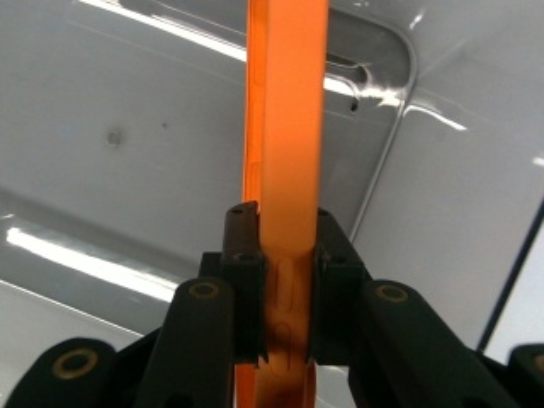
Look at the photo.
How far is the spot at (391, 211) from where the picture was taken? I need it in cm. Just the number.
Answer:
16.4
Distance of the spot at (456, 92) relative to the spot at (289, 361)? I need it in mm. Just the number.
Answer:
135
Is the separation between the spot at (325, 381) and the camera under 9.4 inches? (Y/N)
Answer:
Y
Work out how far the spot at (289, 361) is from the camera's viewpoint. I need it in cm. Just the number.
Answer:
7.9
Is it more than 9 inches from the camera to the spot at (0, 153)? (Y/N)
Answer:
N
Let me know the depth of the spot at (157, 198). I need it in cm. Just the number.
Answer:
16.1
